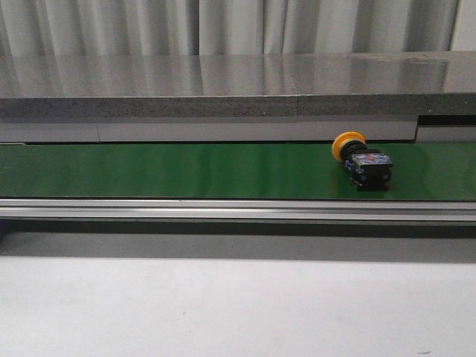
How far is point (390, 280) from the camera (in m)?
0.343
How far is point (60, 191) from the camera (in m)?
0.370
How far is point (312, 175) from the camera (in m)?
0.398
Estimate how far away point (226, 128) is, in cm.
69.1
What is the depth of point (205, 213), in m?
0.366
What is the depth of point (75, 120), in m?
0.696
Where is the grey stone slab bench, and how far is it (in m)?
(33, 86), 1.302 m
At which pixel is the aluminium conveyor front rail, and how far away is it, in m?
(121, 210), 0.369 m
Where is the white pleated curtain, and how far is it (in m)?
(28, 27), 1.258 m
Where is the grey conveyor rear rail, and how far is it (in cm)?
(424, 128), 66.9 cm
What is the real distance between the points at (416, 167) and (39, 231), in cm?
44.0
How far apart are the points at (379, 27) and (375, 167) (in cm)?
105.6
